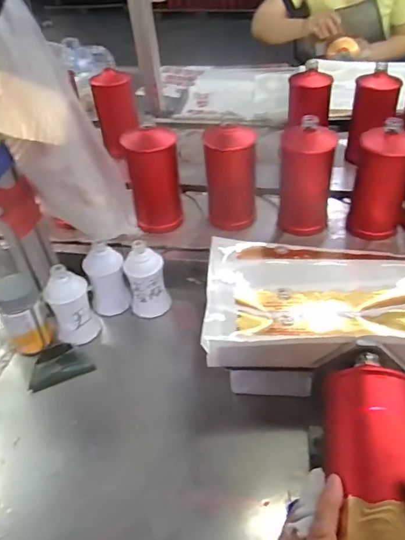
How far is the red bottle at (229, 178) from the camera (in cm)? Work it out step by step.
Edge pixels: (229, 125), (229, 231)
Physical size ~ 18.0 cm
Size in pixels = 231 - 125 = 106 px
Focal length ~ 440 px
Distance = focal length * physical size / size in pixels = 440 * 18.0 / 106 = 74.7 cm
